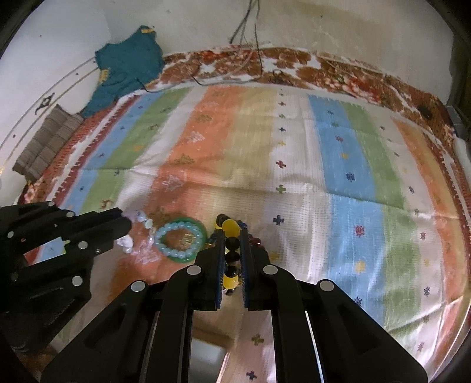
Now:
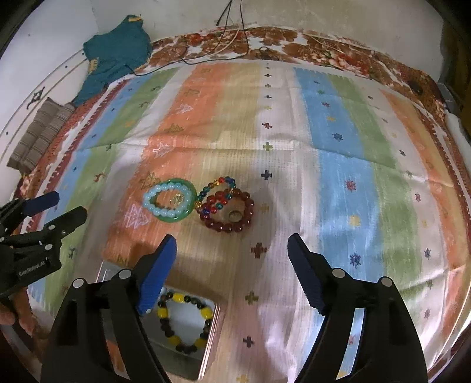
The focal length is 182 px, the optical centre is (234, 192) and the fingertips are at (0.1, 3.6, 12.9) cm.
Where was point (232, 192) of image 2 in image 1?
[244, 237]
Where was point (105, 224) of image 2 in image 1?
[112, 257]
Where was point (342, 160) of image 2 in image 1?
[353, 204]
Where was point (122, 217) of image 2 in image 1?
[130, 252]
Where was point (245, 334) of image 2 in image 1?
[249, 369]
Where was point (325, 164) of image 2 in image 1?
[337, 210]
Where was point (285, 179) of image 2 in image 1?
[297, 225]
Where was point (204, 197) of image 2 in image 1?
[215, 240]
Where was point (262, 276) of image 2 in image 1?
[268, 321]
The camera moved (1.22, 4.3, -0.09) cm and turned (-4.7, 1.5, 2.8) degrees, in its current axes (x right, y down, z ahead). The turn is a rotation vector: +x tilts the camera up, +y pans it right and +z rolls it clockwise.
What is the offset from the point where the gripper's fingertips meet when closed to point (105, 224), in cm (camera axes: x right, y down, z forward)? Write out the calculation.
Match in image 1: (112, 257)
Lens distortion: too large to triangulate
Estimated depth ≈ 24.0 cm
Right of the camera ≈ -21.4 cm
Down from the camera ≈ 5.3 cm
Offset = (right, down, depth) - fingertips = (-21.4, 5.3, 24.0) - (0.1, 3.6, 12.9) = (-21.5, 1.7, 11.1) cm
Between the fingers? no
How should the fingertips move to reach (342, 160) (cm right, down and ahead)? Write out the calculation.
Match in image 1: (353, 204)
Lens distortion: too large to triangulate
Estimated depth ≈ 26.7 cm
Right of the camera ≈ 18.3 cm
Down from the camera ≈ -5.5 cm
Offset = (right, down, depth) - fingertips = (18.3, -5.5, 26.7) - (0.1, 3.6, 12.9) = (18.2, -9.1, 13.8) cm
Between the fingers? no
